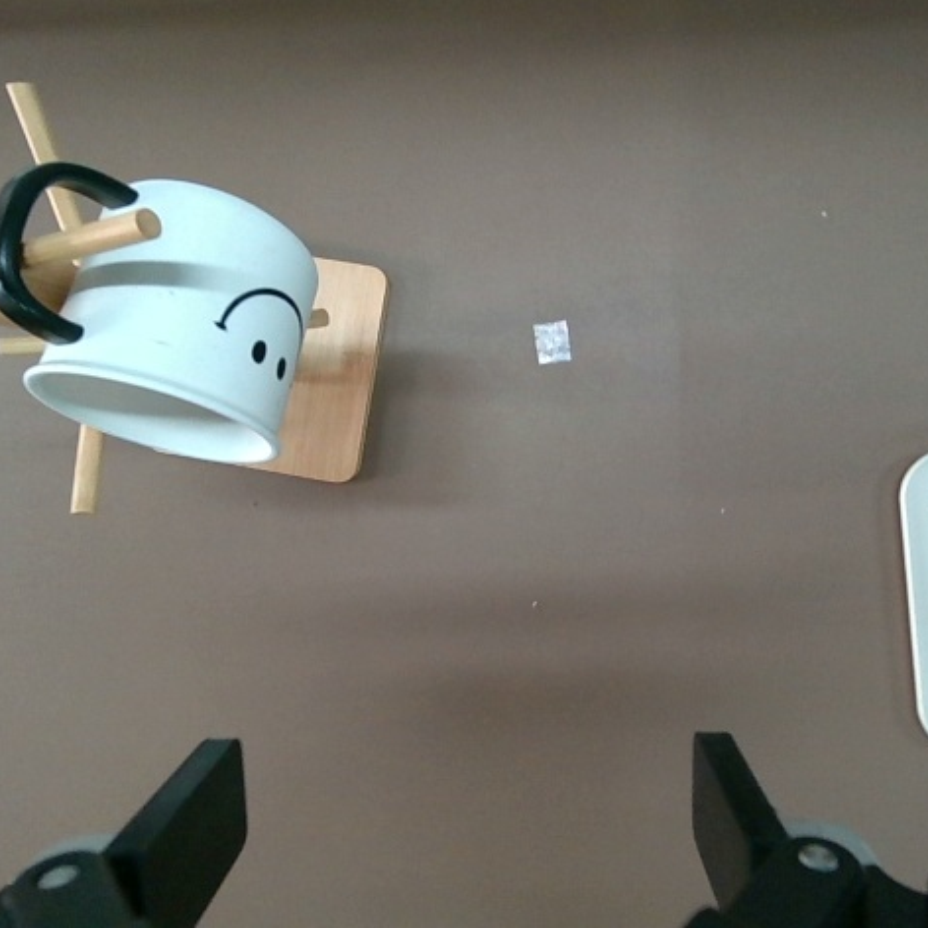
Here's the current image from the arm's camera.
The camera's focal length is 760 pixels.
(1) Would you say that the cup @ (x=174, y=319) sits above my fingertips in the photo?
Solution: Yes.
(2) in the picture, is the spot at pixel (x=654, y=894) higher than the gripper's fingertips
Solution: No.
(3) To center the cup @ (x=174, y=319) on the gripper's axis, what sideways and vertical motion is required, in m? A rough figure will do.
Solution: Left by 0.11 m, up by 0.10 m.
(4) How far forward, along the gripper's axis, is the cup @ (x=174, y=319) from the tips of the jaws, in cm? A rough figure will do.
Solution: ~10 cm.
